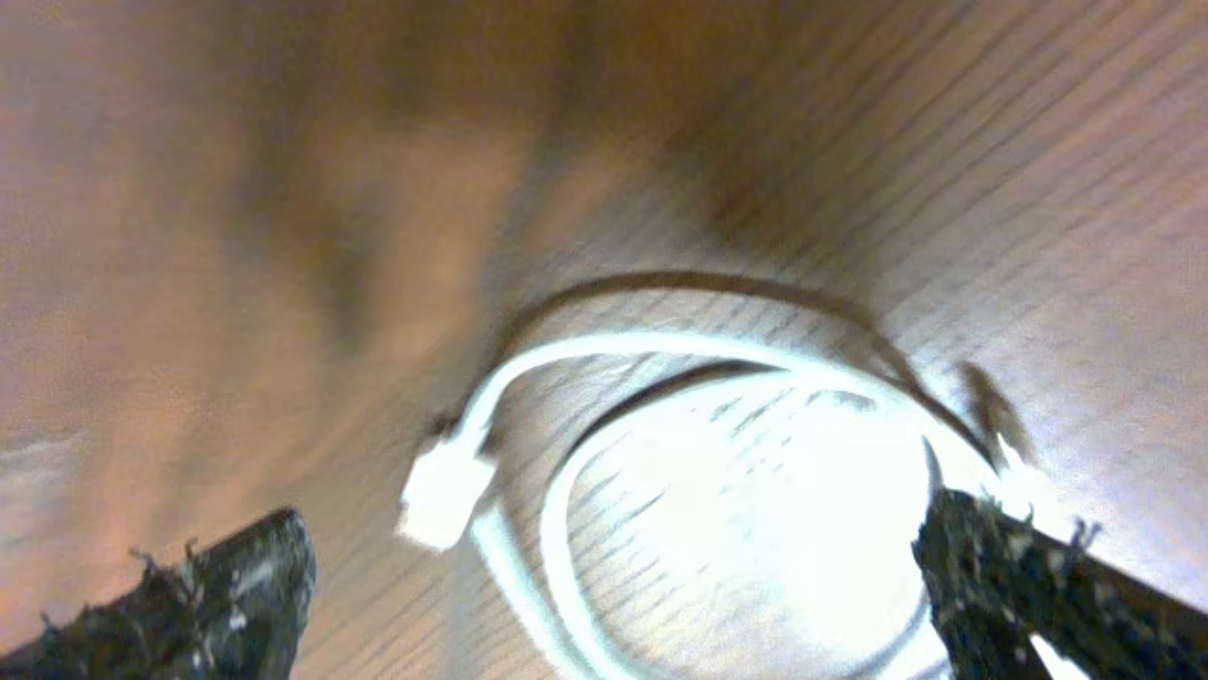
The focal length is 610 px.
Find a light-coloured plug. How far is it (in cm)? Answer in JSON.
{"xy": [450, 471], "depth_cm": 13.1}
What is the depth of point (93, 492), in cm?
15.1
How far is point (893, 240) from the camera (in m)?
0.10
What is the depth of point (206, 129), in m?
0.11
